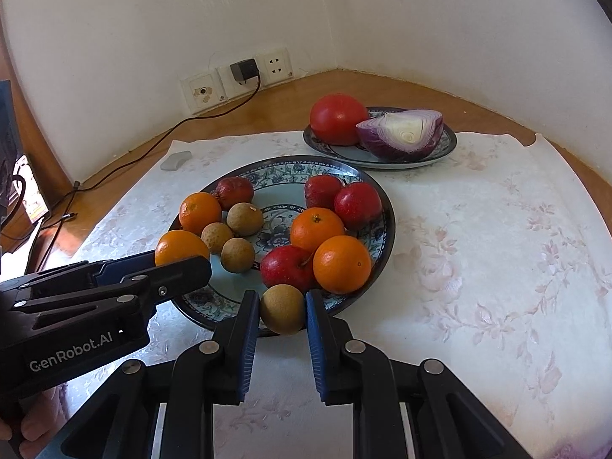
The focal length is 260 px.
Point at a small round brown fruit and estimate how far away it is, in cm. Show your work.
Position in the image: (282, 302)
Edges: (282, 284), (282, 334)
Span in the image = 334 − 284 = 50 px
Real span ≈ 2.3 cm
Depth = focal length × real span / span in the image = 260 × 2.3 / 50 = 12.0 cm
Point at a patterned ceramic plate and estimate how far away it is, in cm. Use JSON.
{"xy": [277, 179], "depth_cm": 24.2}
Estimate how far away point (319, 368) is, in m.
0.07
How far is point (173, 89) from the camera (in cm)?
47.1
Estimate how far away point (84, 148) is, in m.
0.43
